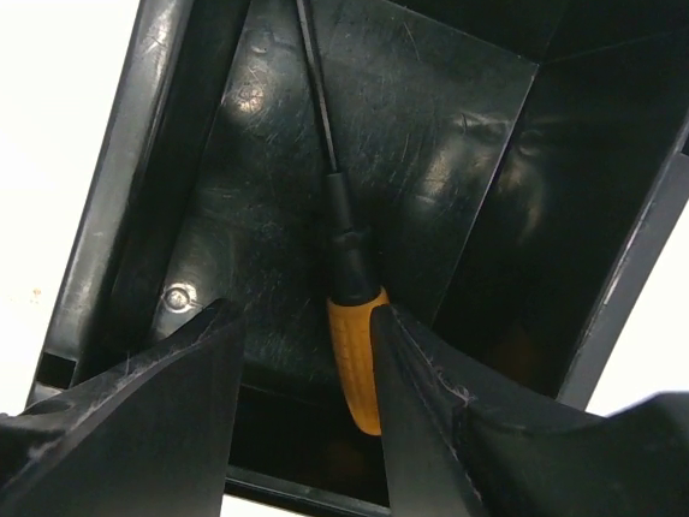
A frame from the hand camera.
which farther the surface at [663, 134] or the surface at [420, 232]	The surface at [420, 232]
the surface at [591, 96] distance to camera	0.144 meters
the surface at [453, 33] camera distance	0.172 meters
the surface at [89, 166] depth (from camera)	0.168 meters
